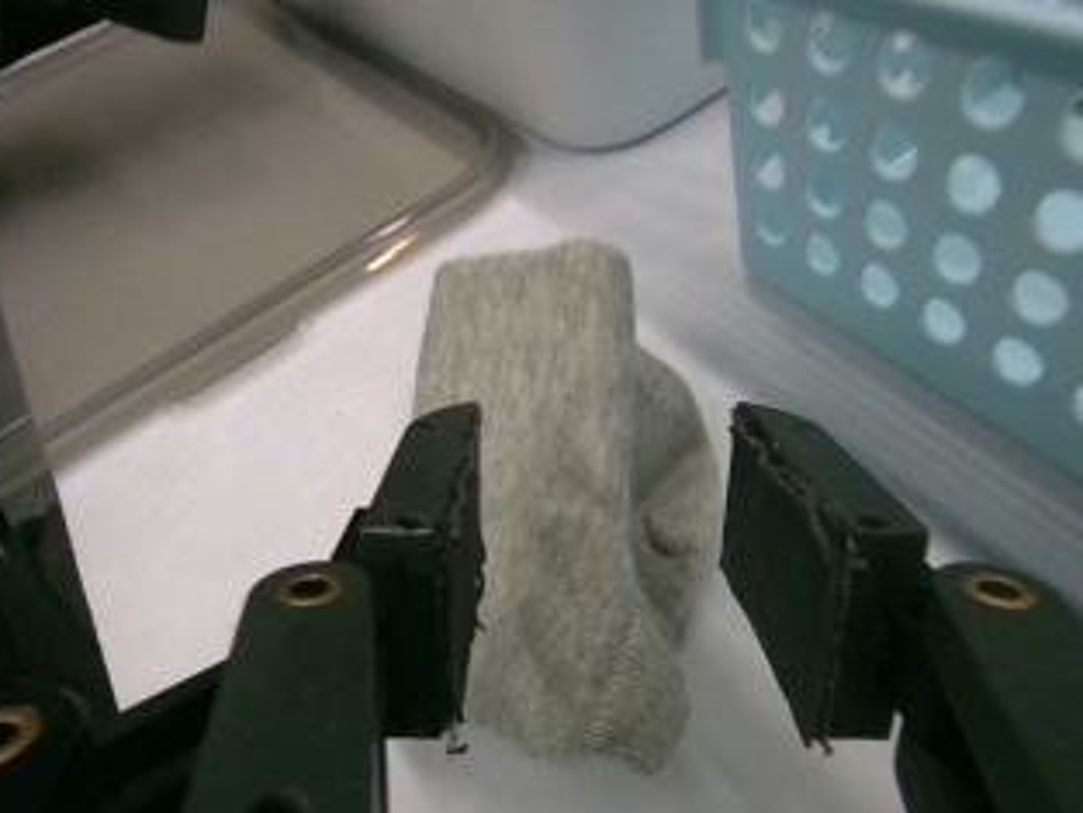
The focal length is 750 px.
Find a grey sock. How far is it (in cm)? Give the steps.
Position in the image: (583, 520)
Opposite edges: (532, 250), (620, 758)
Size in the image = sqrt((620 - 532)^2 + (758 - 250)^2) = 516 px
True size: about 8.2 cm
Depth = focal length * true size / size in the image = 750 * 8.2 / 516 = 11.9 cm
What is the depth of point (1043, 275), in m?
0.117
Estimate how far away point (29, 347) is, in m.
0.241
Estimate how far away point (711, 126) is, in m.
0.241
